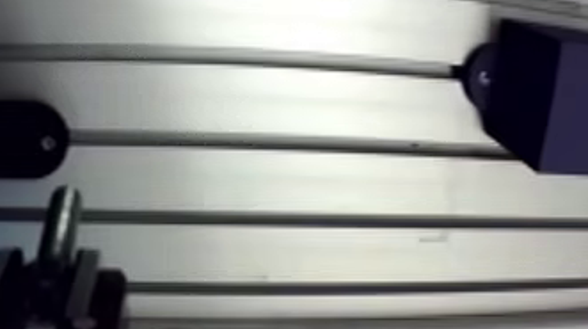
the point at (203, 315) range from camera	437 millimeters
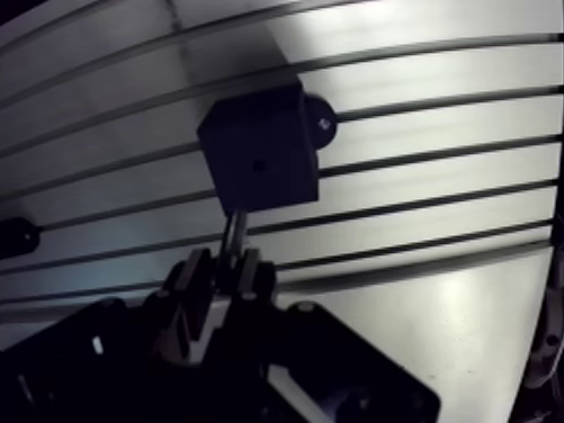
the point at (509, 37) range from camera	313 millimeters
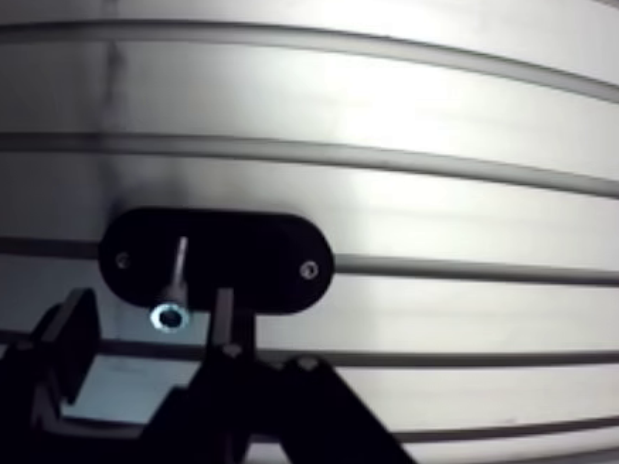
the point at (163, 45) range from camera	214 millimeters
